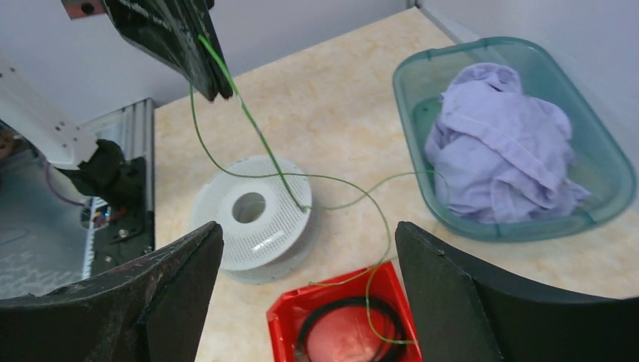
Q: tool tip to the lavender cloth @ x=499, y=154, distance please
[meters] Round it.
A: Approx. 0.40 m.
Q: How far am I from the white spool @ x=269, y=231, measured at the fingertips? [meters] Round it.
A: Approx. 0.33 m.
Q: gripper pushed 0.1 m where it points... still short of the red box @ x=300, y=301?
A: No.
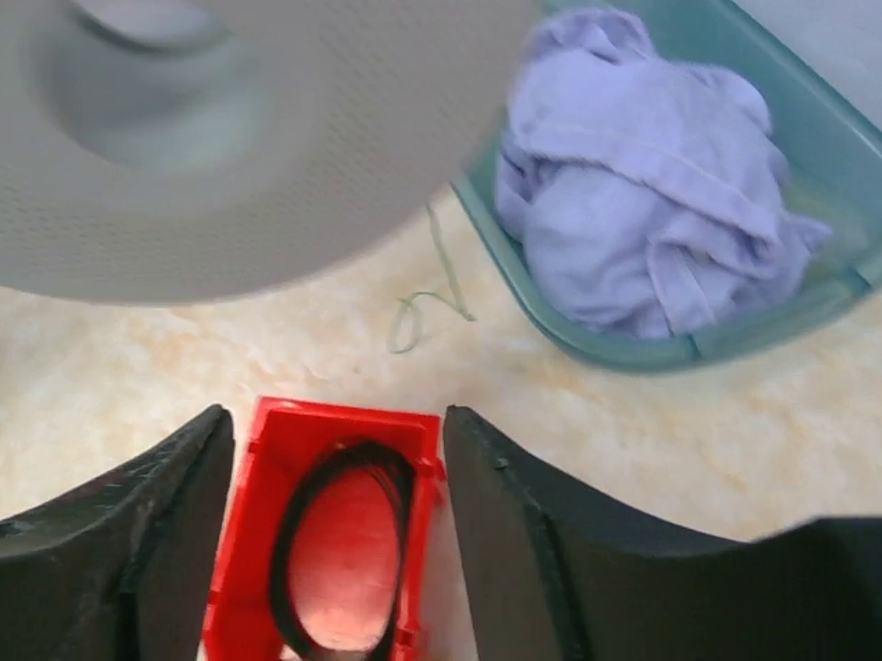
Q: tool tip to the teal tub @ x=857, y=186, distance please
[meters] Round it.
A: Approx. 0.42 m.
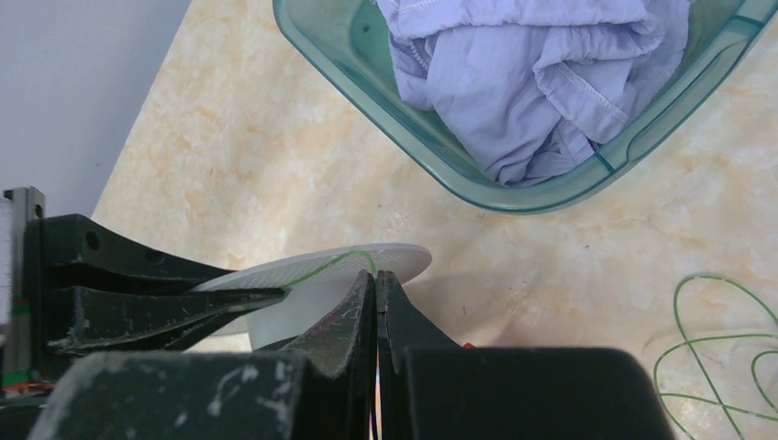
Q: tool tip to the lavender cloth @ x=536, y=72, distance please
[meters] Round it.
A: Approx. 0.21 m.
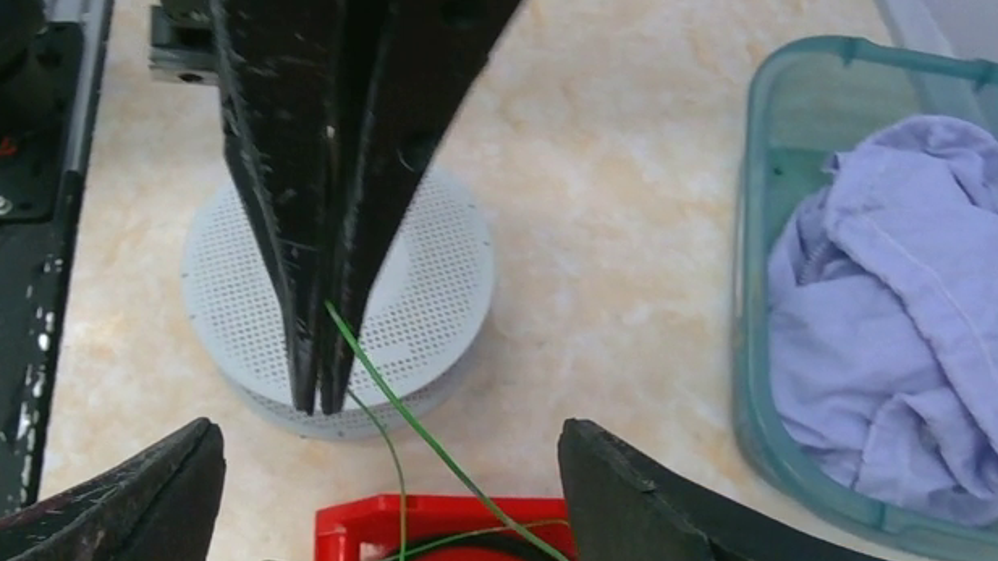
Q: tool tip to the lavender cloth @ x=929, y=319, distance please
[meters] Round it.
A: Approx. 0.42 m.
